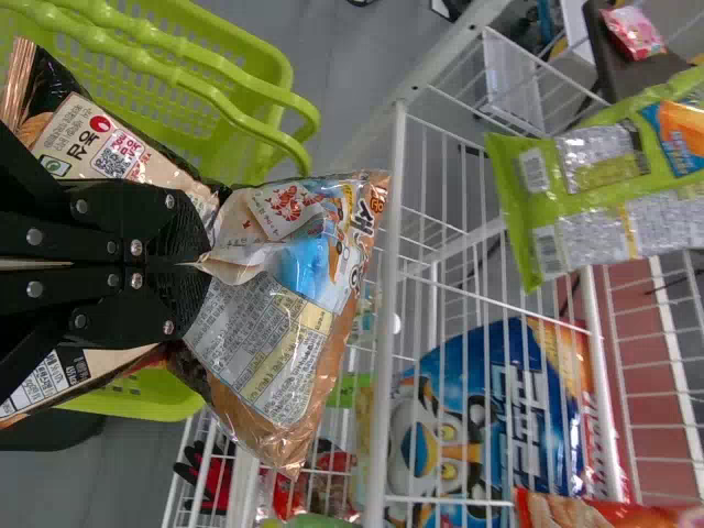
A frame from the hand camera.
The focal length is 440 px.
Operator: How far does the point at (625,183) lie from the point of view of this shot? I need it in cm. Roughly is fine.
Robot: 37
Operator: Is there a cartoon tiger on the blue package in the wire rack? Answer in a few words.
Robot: Yes, there is.
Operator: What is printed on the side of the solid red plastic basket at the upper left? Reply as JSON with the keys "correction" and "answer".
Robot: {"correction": "The basket at the upper left is lime green with openings in its sides, not solid red.", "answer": null}
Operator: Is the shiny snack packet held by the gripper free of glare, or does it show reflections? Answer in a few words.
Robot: It shows some reflections.
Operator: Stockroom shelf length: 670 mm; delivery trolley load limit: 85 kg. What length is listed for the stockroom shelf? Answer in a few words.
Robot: 670 mm
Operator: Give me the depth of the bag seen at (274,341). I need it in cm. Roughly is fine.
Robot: 17
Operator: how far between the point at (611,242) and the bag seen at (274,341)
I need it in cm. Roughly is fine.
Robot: 33
